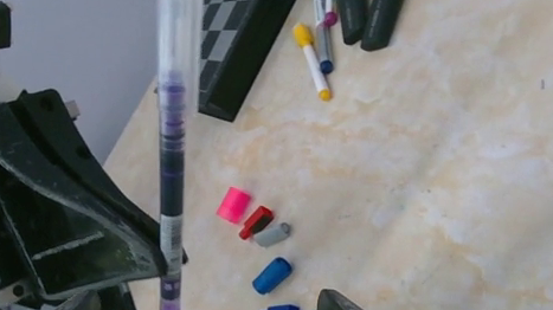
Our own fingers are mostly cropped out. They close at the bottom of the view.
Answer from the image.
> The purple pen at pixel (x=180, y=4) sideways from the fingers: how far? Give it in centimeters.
1.0cm to the left
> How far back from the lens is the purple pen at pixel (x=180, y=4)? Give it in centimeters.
16.1cm
